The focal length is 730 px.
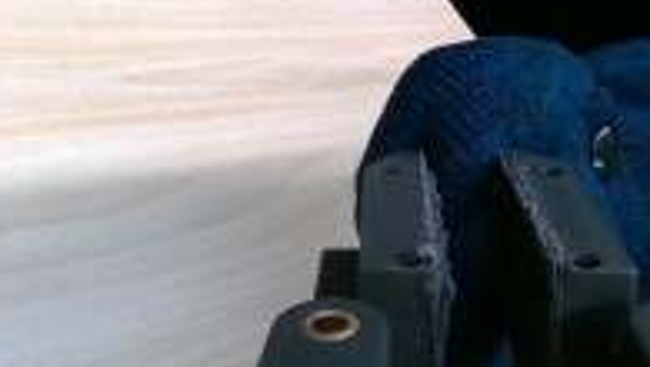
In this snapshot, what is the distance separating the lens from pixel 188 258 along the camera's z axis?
26.4cm

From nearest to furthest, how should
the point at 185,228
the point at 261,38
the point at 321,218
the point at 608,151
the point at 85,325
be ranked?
the point at 608,151 < the point at 85,325 < the point at 185,228 < the point at 321,218 < the point at 261,38

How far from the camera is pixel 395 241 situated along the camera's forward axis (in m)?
0.084

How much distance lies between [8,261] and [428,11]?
355mm

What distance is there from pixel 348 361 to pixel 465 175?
0.168 ft

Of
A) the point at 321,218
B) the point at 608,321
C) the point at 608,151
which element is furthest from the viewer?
the point at 321,218

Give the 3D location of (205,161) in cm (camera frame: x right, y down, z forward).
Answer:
(-4.7, -0.9, 29.6)

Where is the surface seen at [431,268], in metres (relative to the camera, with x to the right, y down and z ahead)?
(0.012, 0.009, 0.079)

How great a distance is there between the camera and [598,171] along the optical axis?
15.6 centimetres

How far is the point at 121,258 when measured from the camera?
24.8 cm

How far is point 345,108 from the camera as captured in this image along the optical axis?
0.376 m

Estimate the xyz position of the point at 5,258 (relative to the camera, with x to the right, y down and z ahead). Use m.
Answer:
(-0.094, 0.022, 0.226)

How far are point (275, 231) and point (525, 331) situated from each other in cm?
21.4

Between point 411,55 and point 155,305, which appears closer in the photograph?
point 155,305

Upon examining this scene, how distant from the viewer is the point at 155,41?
32.1cm

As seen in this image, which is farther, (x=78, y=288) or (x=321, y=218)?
(x=321, y=218)

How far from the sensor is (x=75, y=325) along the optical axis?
8.90 inches

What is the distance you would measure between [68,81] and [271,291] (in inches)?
4.29

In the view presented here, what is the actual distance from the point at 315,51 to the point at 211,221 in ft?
0.472

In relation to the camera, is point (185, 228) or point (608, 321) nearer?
point (608, 321)

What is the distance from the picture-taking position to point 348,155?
353 millimetres

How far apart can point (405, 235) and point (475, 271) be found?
0.082 ft

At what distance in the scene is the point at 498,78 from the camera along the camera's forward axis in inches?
4.64
